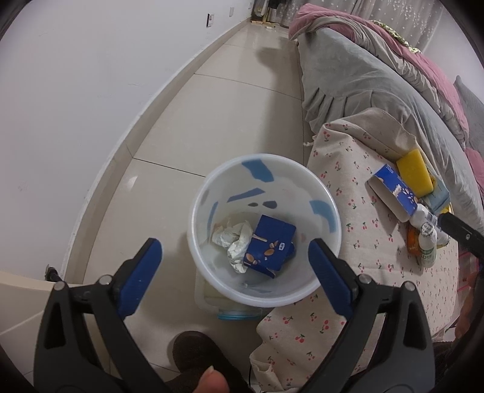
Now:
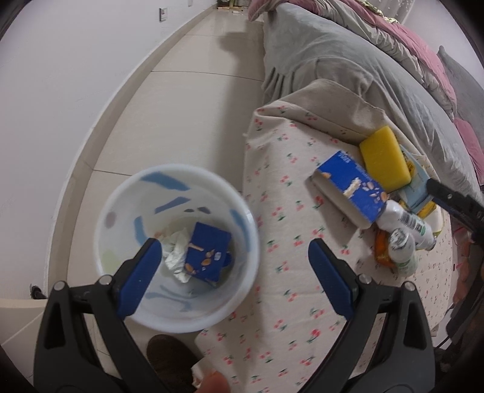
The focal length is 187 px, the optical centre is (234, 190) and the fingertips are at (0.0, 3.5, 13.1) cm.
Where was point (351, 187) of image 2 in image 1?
[396, 190]
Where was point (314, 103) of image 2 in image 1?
[370, 125]
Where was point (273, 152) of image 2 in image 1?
[344, 159]
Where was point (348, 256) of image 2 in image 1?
[392, 244]
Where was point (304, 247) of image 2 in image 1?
[368, 231]
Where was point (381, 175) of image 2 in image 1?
[413, 185]
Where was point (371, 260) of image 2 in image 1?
[405, 250]
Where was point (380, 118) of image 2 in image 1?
[412, 142]
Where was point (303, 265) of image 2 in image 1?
[369, 245]
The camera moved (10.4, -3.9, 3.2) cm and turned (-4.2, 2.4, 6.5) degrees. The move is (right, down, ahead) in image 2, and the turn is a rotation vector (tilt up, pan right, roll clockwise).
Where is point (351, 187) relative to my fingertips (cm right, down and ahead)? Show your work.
Same point in image 1: (396, 190)
Lens distortion: too large to triangulate
Depth by eye ≈ 17.7 cm
Right of the camera ≈ 13.0 cm
Down from the camera ≈ -0.3 cm
Offset = (right, down, depth) - fingertips = (13.0, -0.3, 17.7) - (0.0, 3.5, 13.1) = (13.0, -3.8, 4.6) cm
Would closing now pinch that exact spot? no
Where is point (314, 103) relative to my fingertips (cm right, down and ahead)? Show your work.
Same point in image 1: (370, 125)
Lens distortion: too large to triangulate
Depth by eye ≈ 21.2 cm
Right of the camera ≈ 10.6 cm
Down from the camera ≈ -11.6 cm
Offset = (right, down, depth) - fingertips = (10.6, -11.6, 21.2) - (0.0, 3.5, 13.1) = (10.6, -15.1, 8.1) cm
Would closing now pinch that exact spot? no
